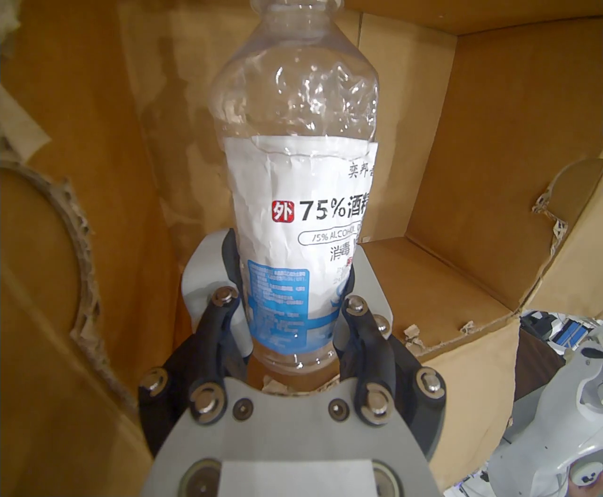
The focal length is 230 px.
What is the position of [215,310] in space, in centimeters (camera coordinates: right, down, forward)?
(-2.9, 2.2, 8.3)

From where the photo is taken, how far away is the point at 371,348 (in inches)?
2.88

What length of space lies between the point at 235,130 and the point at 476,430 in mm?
271

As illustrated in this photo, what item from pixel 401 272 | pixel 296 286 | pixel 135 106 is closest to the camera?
pixel 296 286

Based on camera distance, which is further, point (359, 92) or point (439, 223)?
point (439, 223)

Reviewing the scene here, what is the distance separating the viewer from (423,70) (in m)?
0.19

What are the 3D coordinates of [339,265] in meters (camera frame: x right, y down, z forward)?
(0.019, 0.006, 0.090)

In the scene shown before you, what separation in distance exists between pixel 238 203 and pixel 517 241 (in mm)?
216

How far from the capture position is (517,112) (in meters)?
0.15

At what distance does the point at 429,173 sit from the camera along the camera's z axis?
0.790 feet

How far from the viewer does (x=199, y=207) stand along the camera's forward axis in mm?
209

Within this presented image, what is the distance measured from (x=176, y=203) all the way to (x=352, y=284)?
175mm

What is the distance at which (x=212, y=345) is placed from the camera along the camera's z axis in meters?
0.07

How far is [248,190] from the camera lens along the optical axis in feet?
0.25

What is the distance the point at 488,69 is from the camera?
162mm

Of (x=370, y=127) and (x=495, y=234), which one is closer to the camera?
(x=370, y=127)

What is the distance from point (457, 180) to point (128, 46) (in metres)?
0.29
